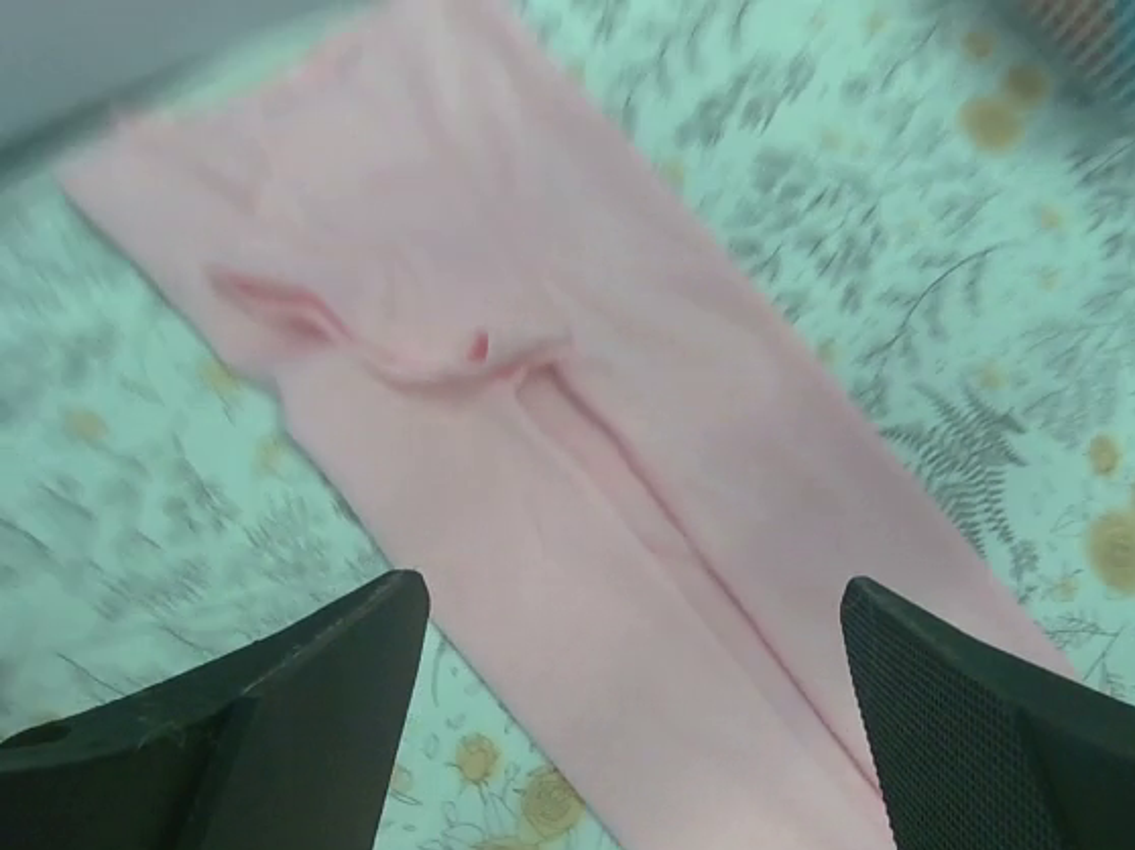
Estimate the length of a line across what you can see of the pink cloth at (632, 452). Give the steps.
Real size ~ 22.9 cm
Edges: (437, 619), (786, 323)
Apparent size = sqrt((786 - 437)**2 + (619 - 323)**2) = 458 px
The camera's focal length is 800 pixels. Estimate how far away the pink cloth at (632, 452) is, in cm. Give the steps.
Depth = focal length * real size / apparent size = 800 * 22.9 / 458 = 40.0 cm
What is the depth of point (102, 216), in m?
0.35
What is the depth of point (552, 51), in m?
0.42
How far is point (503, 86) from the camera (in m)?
0.41
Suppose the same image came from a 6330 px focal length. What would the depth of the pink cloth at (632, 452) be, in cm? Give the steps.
Depth = focal length * real size / apparent size = 6330 * 22.9 / 458 = 316.5 cm
